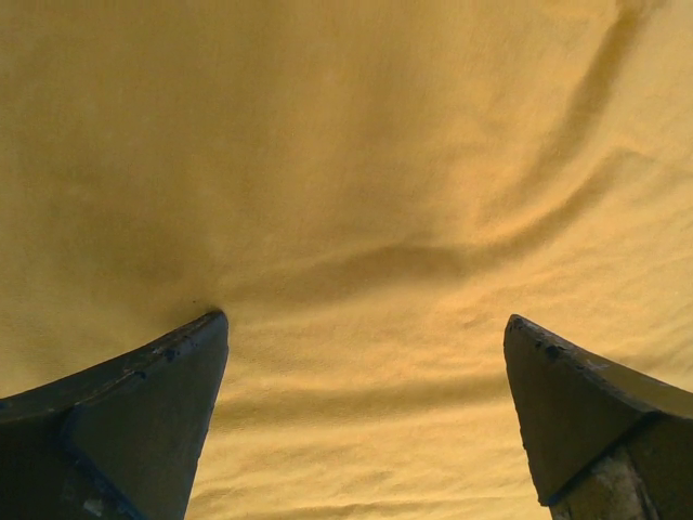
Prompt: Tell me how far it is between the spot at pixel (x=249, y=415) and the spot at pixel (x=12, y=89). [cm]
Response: The distance is about 12.1 cm.

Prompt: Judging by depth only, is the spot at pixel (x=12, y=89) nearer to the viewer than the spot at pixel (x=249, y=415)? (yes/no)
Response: Yes

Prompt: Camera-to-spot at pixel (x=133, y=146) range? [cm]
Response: I'd estimate 12.5 cm.

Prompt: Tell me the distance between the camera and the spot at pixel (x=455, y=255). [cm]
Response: Depth: 17.1 cm.

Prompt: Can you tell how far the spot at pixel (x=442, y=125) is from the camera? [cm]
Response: Depth: 14.8 cm.

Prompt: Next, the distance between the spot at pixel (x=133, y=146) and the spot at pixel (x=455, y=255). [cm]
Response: I get 11.0 cm.

